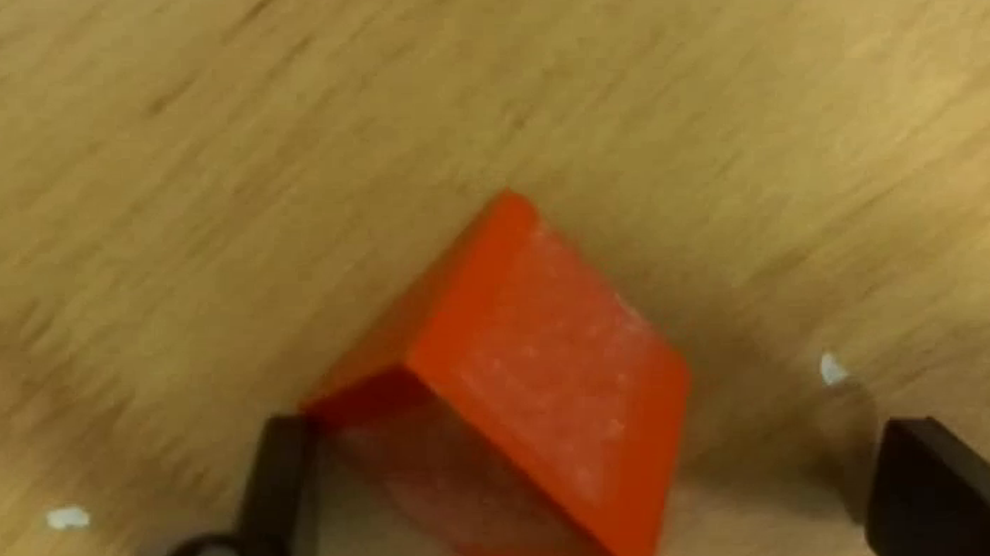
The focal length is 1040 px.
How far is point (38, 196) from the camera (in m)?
0.148
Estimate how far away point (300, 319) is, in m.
0.154
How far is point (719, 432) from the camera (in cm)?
16.0
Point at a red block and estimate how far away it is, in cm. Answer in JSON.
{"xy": [500, 402], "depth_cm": 12.7}
